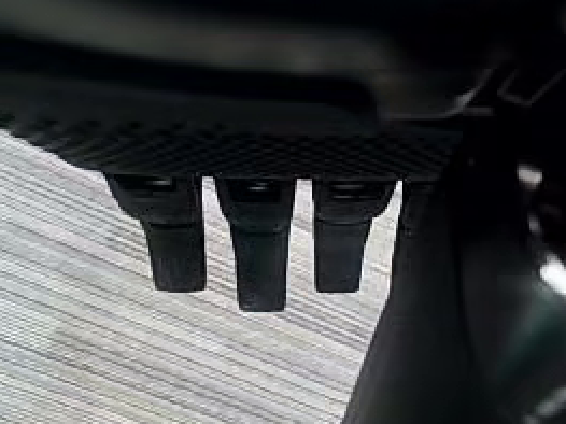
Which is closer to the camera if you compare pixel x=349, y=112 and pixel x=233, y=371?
Pixel x=349, y=112
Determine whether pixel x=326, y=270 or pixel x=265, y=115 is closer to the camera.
Pixel x=265, y=115
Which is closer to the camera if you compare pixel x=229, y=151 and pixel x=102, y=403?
Pixel x=229, y=151
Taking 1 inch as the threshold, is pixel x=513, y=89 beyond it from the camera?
Yes
